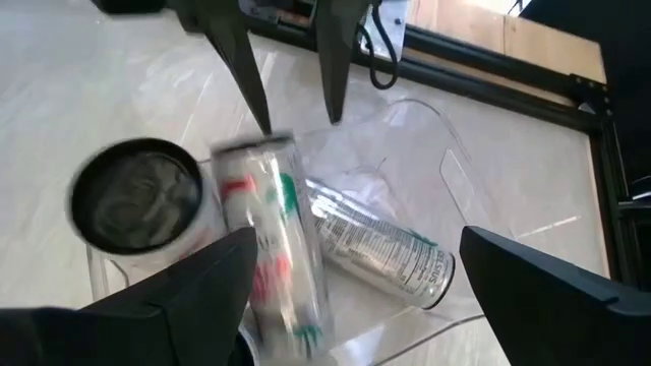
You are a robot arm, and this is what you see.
sensor-to-pixel <114, 52> distance: 35.0 cm
pixel <395, 148> depth estimate: 37.5 cm
pixel <353, 268> depth estimate: 27.9 cm
